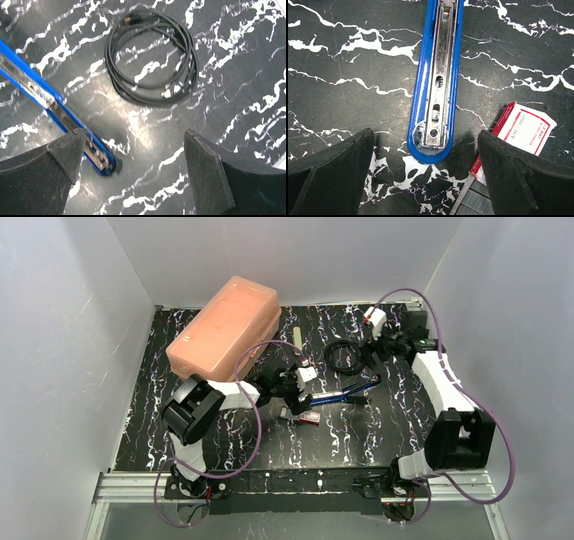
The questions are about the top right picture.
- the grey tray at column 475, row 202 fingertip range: 7.0 centimetres
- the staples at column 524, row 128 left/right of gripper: right
